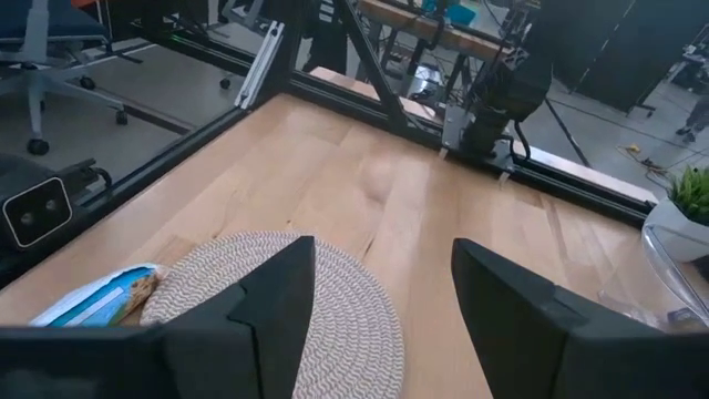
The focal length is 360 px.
<question>Find the distance between the spot at pixel 142,221 and the camera. Answer in centimetres. Number only.</question>
<answer>32.7</answer>
<question>How far away from the viewer does the spot at pixel 20,105 sit, in centimetres? Number only.</question>
<answer>173.3</answer>
<question>please estimate depth for the spot at pixel 434,181
Answer in centimetres. Number only.</question>
<answer>53.2</answer>
<question>Give the depth of the spot at pixel 608,197 relative to the camera. Answer in centimetres. Number only.</question>
<answer>61.3</answer>
